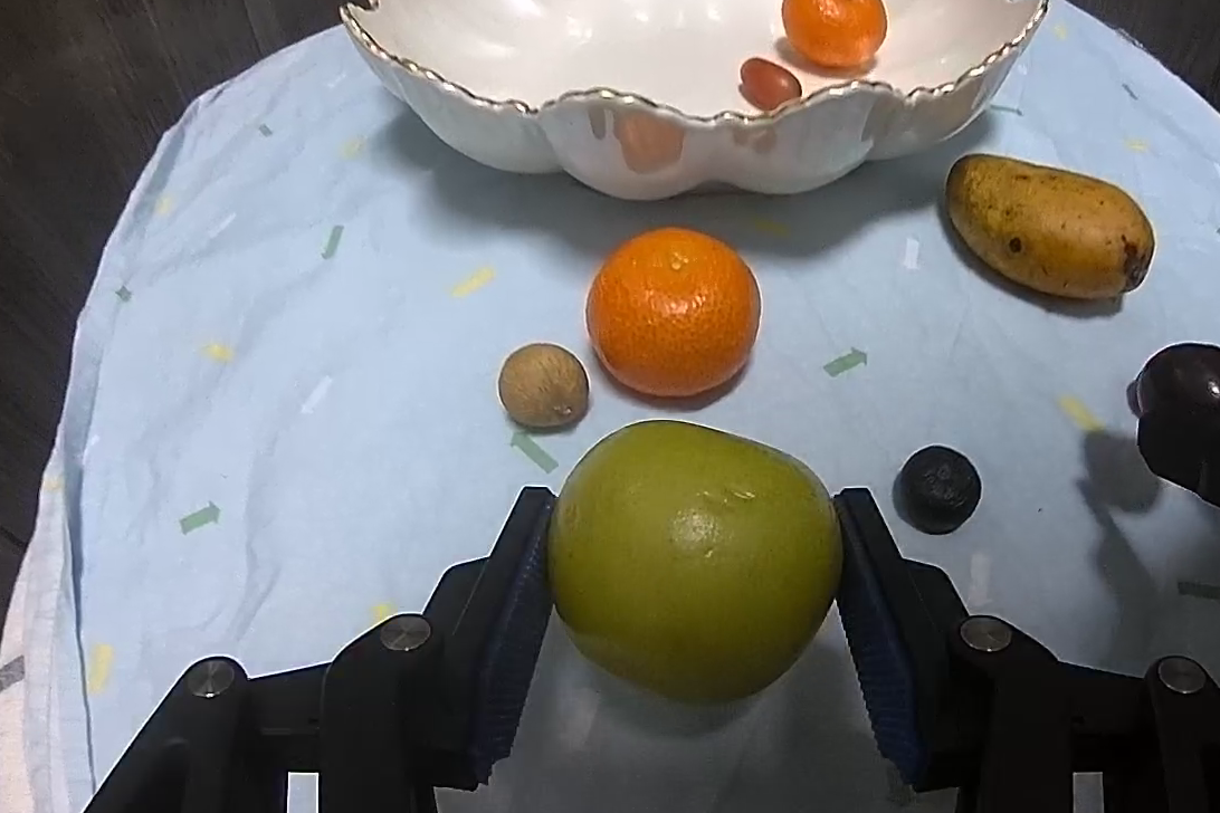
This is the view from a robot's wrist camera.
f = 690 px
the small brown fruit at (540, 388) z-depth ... 16.6 centimeters
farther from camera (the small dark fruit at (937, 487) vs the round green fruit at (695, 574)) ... the small dark fruit
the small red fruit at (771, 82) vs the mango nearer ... the mango
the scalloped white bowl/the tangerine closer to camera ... the scalloped white bowl
